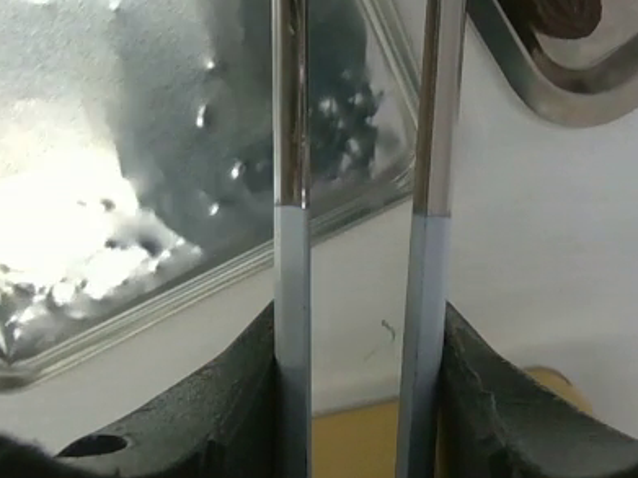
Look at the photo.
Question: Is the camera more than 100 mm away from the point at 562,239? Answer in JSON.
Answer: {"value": true}

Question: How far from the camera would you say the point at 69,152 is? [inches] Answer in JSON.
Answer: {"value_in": 9.2}

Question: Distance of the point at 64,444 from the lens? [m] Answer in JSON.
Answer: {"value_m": 0.269}

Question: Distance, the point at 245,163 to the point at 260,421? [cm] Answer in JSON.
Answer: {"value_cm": 15.6}

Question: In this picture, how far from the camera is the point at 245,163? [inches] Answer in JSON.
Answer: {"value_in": 9.5}

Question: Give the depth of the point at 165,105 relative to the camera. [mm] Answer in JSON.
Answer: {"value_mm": 232}

